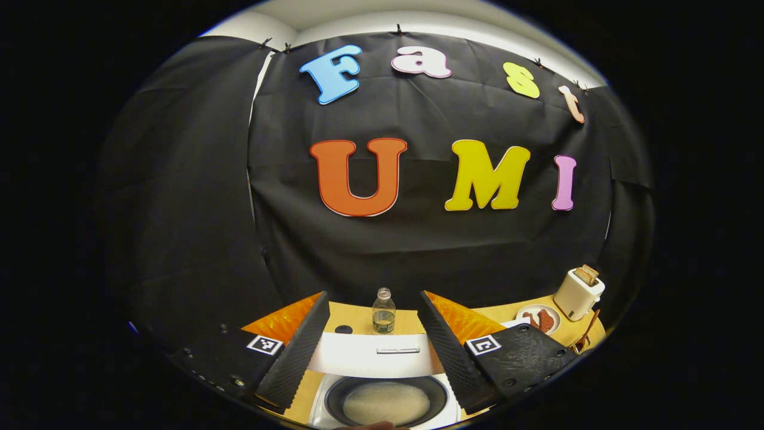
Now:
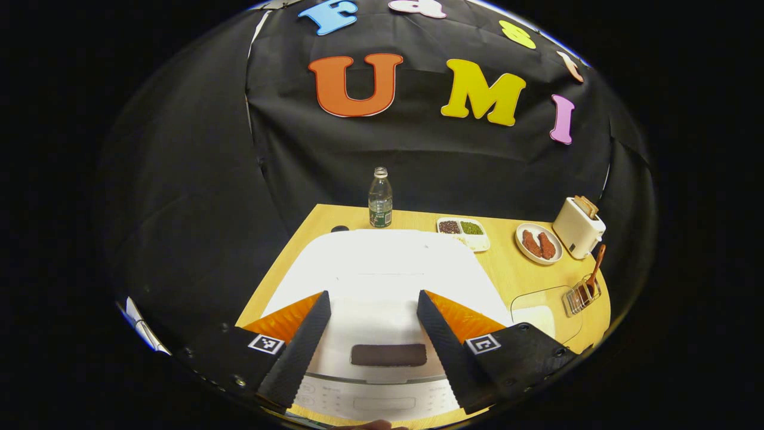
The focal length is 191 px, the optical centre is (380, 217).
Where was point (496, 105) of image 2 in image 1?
[500, 189]
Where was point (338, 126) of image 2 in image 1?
[341, 226]
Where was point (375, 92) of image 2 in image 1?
[378, 189]
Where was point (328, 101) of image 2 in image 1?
[331, 197]
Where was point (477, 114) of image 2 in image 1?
[481, 204]
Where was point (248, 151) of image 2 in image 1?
[250, 239]
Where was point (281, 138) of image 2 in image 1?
[284, 230]
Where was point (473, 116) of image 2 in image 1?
[477, 207]
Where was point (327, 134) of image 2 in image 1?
[331, 233]
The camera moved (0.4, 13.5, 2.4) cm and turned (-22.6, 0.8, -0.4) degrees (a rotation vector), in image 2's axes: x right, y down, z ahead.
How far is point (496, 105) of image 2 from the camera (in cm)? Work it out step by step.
Match in image 1: (500, 189)
Lens distortion: too large to triangulate
Estimated depth ≈ 46.5 cm
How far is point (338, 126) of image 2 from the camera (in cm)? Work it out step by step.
Match in image 1: (341, 226)
Lens distortion: too large to triangulate
Estimated depth ≈ 56.9 cm
